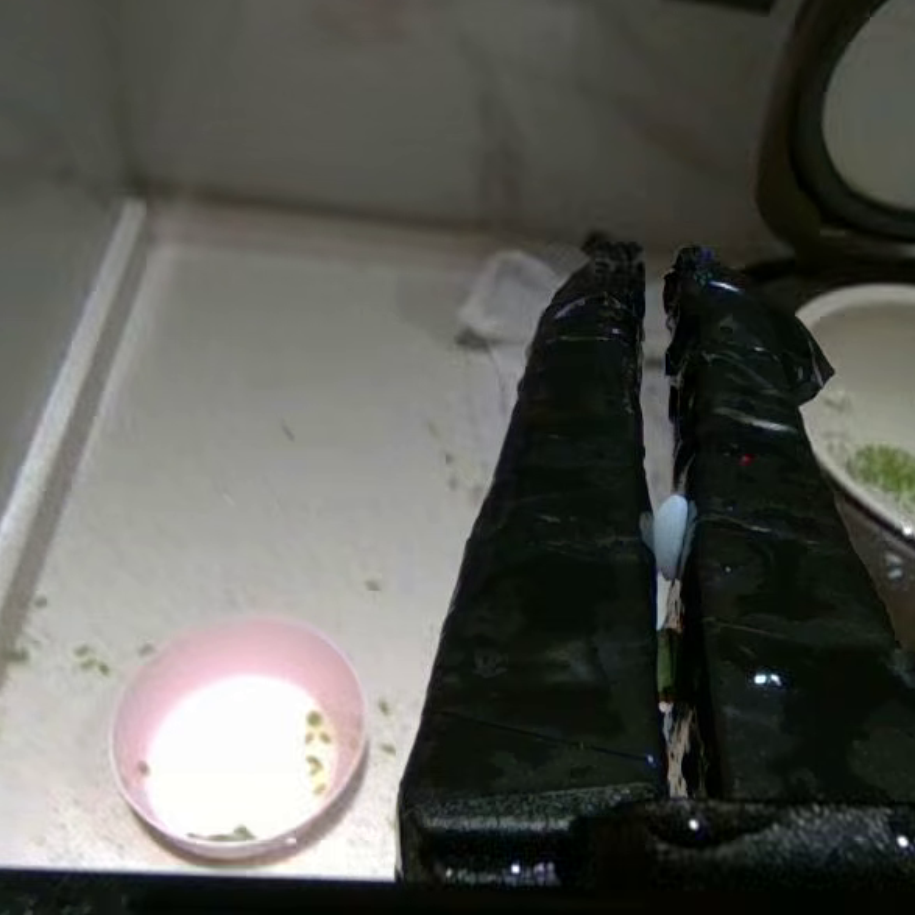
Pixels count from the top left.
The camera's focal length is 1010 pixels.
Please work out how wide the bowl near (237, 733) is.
4.6 in

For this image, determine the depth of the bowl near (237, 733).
20.7 in

